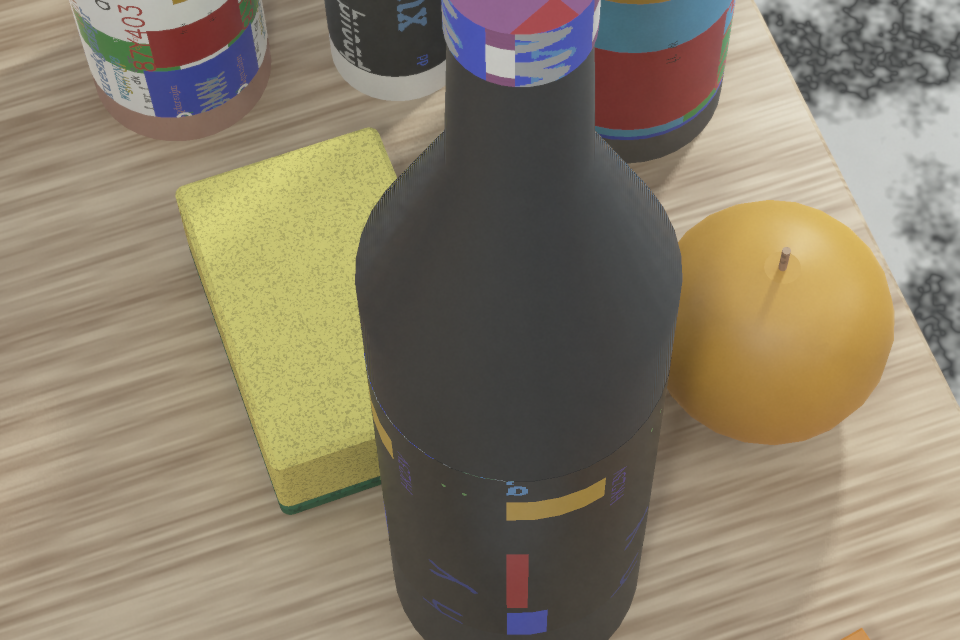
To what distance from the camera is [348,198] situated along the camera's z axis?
2.225 feet

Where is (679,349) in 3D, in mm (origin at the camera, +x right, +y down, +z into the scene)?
(59, 9, 639)

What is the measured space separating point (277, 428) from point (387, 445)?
10.9 centimetres

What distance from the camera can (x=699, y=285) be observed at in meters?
0.63

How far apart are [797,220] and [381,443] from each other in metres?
0.16

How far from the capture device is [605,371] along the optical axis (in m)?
0.48

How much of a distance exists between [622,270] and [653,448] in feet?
0.31

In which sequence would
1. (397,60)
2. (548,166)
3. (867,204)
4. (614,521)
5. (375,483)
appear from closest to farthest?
(548,166) → (614,521) → (375,483) → (397,60) → (867,204)

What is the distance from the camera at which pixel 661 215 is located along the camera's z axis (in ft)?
1.62

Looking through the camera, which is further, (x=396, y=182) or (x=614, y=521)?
(x=614, y=521)

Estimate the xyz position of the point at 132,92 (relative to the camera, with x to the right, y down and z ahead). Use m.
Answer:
(-0.115, -0.075, 0.711)

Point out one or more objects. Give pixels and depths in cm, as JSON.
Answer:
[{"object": "bottle", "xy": [518, 340], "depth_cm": 46.5}]

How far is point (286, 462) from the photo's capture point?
0.64 metres

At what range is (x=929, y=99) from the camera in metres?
1.55

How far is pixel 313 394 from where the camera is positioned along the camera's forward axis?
0.65 meters

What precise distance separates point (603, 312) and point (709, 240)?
0.589 feet

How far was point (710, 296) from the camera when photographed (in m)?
0.63

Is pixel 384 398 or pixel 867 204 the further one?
pixel 867 204
